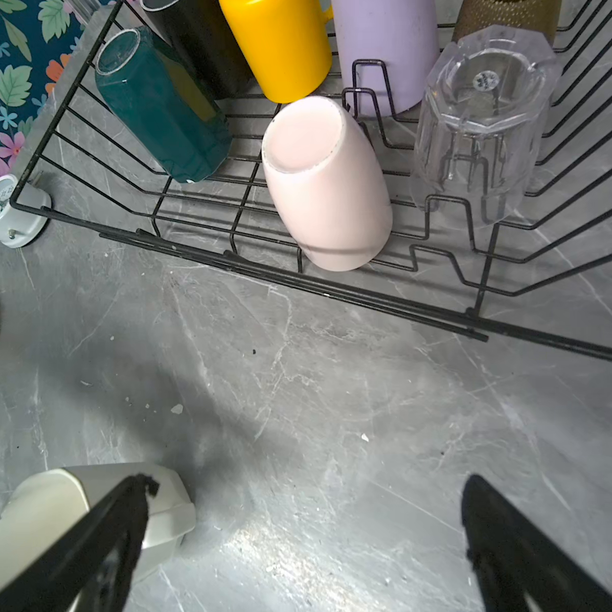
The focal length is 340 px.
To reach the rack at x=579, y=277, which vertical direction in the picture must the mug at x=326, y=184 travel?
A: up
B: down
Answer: B
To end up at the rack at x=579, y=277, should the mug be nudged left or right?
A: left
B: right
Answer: B
